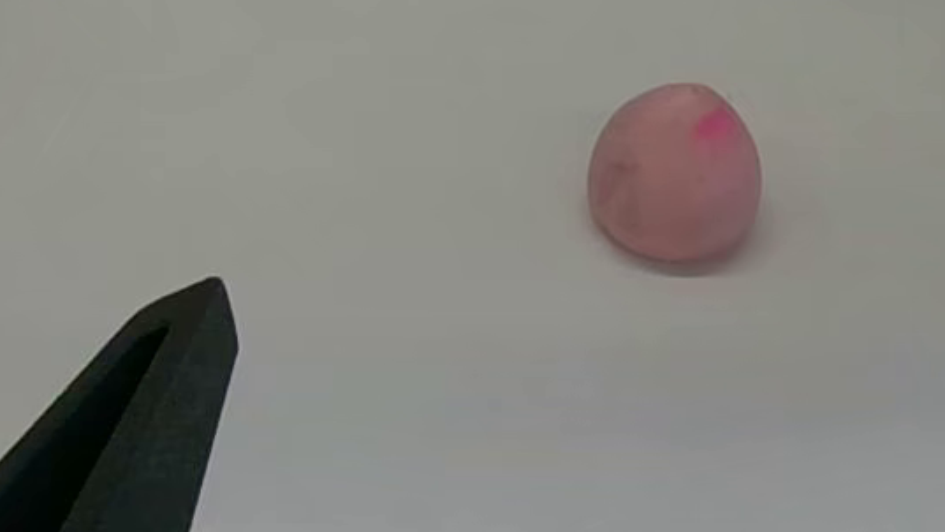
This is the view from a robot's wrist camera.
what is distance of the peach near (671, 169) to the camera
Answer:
About 37.1 cm from the camera.
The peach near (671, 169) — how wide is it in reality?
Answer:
Maybe 5.8 cm.
